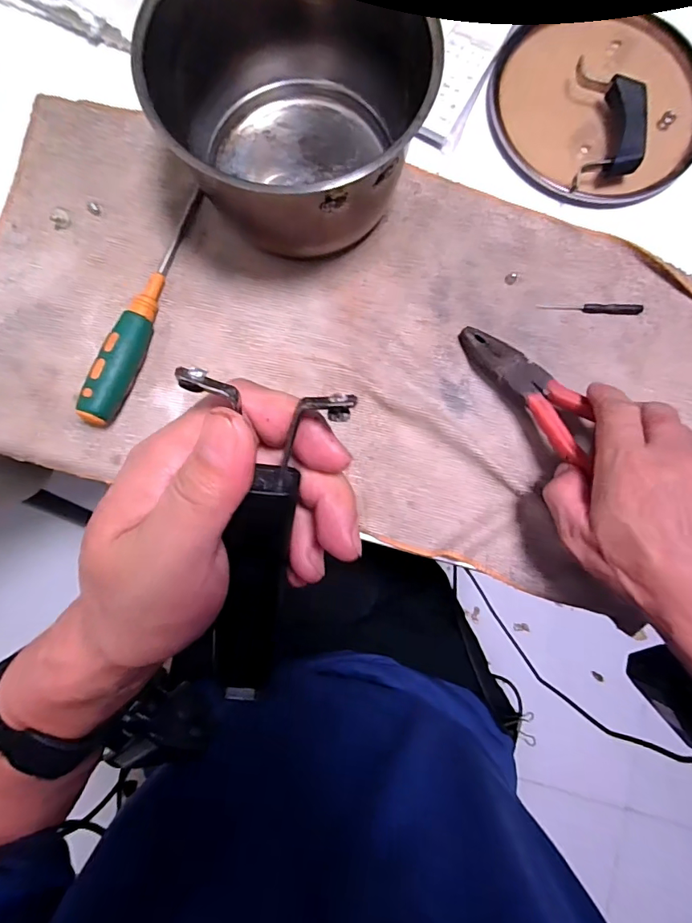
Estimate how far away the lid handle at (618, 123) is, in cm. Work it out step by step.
Edges: (580, 58), (574, 192)
Real size across the line of sight ≈ 10.7 cm
Size in pixels = √((580 - 574)² + (192 - 58)²) = 134 px
Focal length ≈ 460 px
Depth = focal length × real size / size in pixels = 460 × 10.7 / 134 = 36.7 cm
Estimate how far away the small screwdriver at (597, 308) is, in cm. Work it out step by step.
Edges: (537, 308), (644, 310)
Real size across the line of sight ≈ 8.5 cm
Size in pixels = √((644 - 537)² + (310 - 308)²) = 107 px
Depth = focal length × real size / size in pixels = 460 × 8.5 / 107 = 36.5 cm
